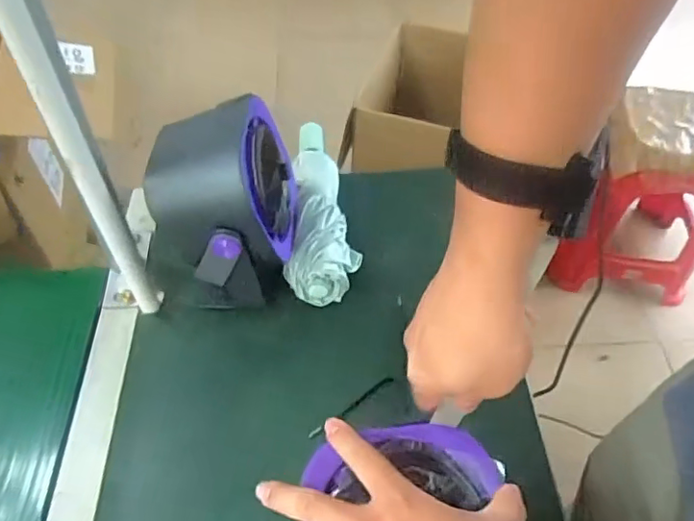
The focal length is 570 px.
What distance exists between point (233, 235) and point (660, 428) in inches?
16.46

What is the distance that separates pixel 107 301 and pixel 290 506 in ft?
1.147

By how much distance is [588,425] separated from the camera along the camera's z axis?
4.900ft

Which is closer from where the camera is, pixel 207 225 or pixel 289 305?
pixel 207 225

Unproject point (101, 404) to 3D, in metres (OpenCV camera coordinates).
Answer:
(-0.239, 0.140, 0.554)

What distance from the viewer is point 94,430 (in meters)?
0.542

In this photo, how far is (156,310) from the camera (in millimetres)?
614

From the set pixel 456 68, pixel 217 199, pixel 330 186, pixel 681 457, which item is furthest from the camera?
pixel 456 68

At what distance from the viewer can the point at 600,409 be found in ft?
4.984

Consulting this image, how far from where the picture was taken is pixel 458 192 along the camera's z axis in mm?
289

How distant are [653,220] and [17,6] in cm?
200.2

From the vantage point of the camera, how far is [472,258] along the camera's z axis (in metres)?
0.291

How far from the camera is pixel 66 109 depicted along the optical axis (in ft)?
1.361

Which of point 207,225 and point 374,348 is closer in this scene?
point 207,225

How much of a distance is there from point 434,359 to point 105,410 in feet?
1.221

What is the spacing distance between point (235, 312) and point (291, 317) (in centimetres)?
6.0

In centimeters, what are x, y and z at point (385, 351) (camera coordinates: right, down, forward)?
(4.2, 9.8, 61.6)

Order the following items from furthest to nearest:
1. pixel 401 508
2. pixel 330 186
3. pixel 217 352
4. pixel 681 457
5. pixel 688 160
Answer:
pixel 688 160 → pixel 330 186 → pixel 217 352 → pixel 681 457 → pixel 401 508

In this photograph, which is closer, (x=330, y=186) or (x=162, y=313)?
(x=162, y=313)

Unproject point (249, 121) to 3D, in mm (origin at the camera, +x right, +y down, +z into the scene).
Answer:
(-94, -134, 550)

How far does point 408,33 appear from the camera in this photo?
1.595 m

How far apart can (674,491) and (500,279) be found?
331mm

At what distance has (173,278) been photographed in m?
0.636
